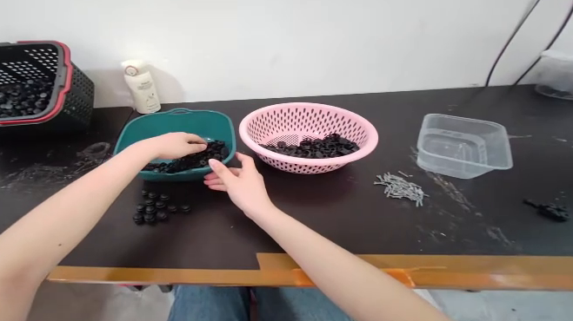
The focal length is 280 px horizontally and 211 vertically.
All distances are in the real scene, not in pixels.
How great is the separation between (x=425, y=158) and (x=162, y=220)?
48.5 centimetres

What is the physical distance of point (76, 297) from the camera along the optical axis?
0.908 m

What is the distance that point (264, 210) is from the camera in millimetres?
392

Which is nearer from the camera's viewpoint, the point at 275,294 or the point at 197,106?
the point at 275,294

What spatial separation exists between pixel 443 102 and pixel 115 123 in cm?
90.9

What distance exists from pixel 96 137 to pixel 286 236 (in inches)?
20.84

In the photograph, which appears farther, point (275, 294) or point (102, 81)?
point (102, 81)

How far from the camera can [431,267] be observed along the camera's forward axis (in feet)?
1.387

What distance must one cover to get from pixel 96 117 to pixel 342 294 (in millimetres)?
705

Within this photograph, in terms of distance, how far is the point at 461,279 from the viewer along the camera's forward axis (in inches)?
16.78

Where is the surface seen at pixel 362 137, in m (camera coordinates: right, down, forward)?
(0.129, -0.059, 0.552)

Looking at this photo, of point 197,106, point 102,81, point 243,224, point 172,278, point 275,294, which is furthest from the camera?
point 197,106

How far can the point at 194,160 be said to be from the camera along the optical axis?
481 mm

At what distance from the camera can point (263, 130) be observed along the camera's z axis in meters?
0.601

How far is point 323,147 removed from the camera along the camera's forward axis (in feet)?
1.818

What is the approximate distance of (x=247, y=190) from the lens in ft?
1.304

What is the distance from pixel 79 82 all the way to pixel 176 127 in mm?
294

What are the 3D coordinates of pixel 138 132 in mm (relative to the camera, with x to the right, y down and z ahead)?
(-276, -67, 468)

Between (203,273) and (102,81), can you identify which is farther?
(102,81)

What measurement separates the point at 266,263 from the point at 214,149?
0.261 meters

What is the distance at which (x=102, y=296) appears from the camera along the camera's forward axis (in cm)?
94.2

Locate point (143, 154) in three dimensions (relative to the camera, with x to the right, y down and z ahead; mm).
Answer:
(-185, -9, 329)

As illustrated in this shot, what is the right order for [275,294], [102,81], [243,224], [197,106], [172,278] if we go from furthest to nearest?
1. [197,106]
2. [102,81]
3. [275,294]
4. [243,224]
5. [172,278]
